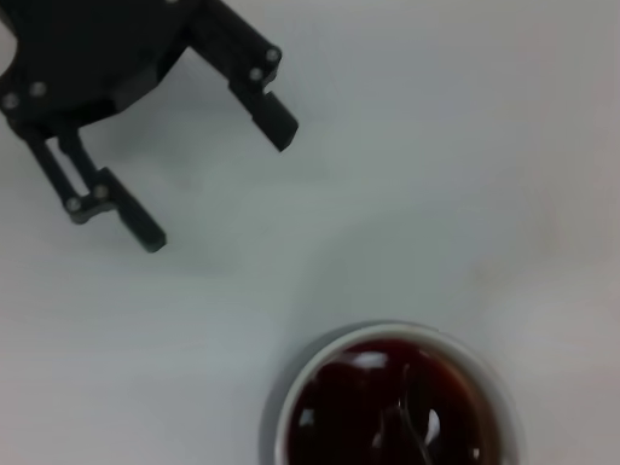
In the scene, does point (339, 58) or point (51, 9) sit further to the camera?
point (339, 58)

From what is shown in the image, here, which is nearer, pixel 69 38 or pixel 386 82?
pixel 69 38

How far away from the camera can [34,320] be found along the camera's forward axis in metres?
0.32

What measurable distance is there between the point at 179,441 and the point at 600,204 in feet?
0.71

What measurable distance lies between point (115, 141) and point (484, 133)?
6.84 inches

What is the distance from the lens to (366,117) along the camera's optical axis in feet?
1.15

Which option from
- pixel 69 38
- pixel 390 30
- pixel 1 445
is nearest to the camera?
pixel 69 38

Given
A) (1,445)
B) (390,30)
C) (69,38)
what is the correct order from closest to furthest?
1. (69,38)
2. (1,445)
3. (390,30)

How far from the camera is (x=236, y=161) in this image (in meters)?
0.34

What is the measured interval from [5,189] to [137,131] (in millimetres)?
65

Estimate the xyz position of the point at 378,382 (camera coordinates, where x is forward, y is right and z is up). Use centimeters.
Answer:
(29.8, 2.8, -6.1)

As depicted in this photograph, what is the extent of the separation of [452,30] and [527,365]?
0.536 feet

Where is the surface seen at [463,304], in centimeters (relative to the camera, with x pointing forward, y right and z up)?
(33.0, 6.9, -3.3)

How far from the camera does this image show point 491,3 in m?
0.37

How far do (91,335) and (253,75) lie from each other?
0.15 metres

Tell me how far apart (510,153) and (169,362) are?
18.4cm

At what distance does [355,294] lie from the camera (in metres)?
0.33

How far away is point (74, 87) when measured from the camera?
8.87 inches

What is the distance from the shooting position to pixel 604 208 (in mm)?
344

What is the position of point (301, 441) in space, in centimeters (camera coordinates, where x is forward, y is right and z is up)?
(29.6, -0.3, -8.4)

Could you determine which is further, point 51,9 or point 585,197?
point 585,197

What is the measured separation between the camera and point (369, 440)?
29.5 cm

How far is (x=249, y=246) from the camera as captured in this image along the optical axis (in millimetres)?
332
